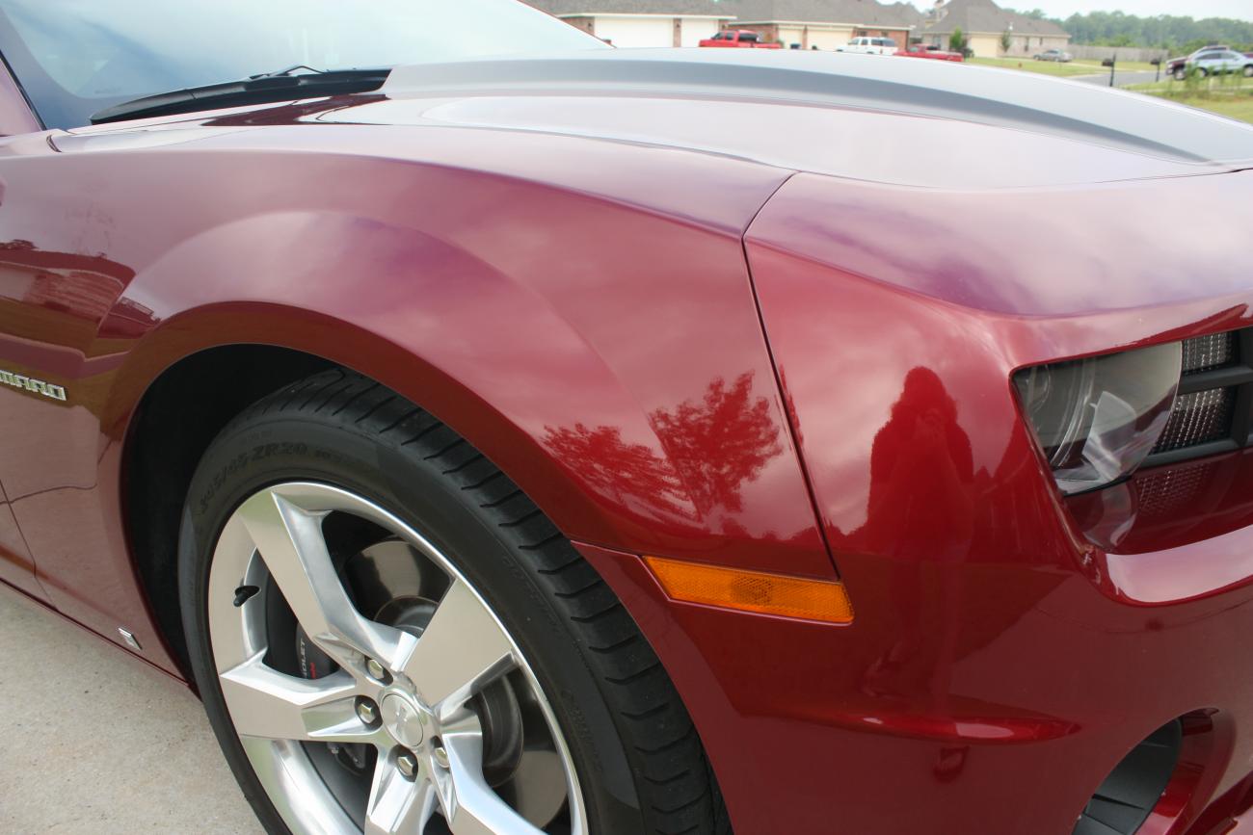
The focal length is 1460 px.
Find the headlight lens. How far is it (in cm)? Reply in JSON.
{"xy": [1101, 412], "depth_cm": 133.5}
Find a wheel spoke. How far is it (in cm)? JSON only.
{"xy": [311, 579], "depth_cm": 165.3}
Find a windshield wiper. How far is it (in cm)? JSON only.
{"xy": [247, 92], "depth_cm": 217.4}
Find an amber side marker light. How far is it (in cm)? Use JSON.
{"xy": [752, 589], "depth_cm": 133.4}
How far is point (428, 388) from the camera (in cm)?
143.5
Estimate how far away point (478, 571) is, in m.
1.453
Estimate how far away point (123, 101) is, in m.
2.127
